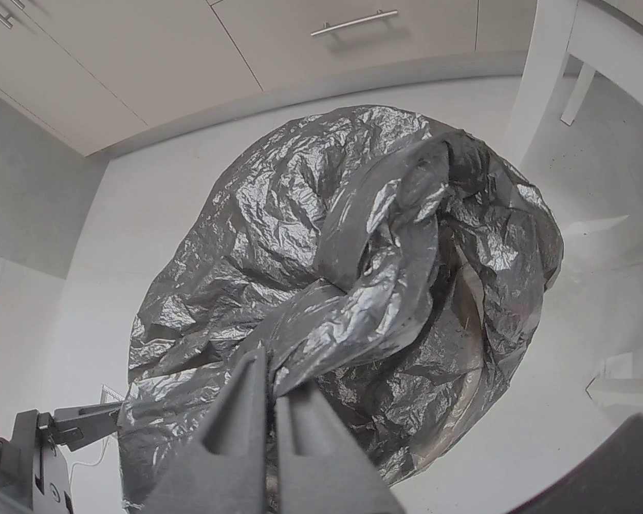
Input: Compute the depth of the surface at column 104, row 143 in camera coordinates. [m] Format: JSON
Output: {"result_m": 0.644}
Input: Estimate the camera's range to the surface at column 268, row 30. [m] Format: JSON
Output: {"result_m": 0.368}
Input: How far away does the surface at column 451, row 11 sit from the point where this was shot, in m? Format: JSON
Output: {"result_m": 0.325}
